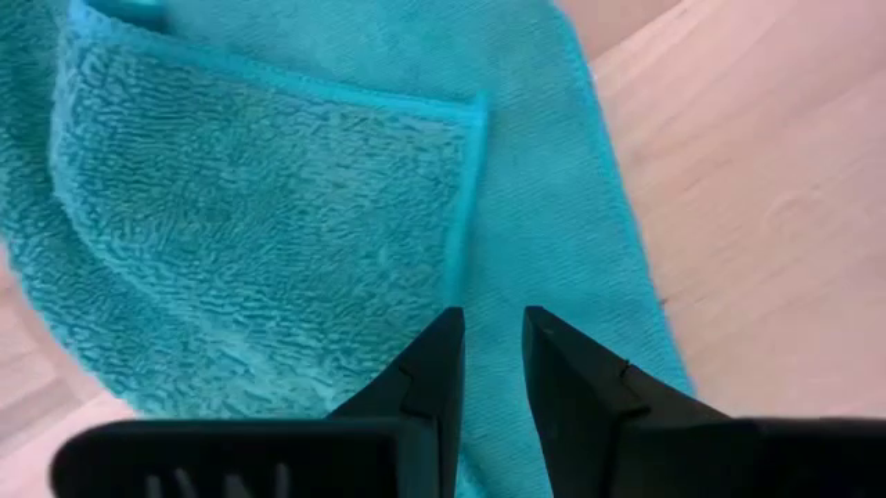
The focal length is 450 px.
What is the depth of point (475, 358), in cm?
13.9
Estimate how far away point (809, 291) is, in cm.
13.4
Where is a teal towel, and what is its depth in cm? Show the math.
Pixel: (302, 170)
Opposite edges: (10, 248), (641, 248)
Span in the image = 641 - 10 = 631 px
True span ≈ 18.7 cm
Distance = focal length × true span / span in the image = 450 × 18.7 / 631 = 13.3 cm
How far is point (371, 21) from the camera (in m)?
0.129
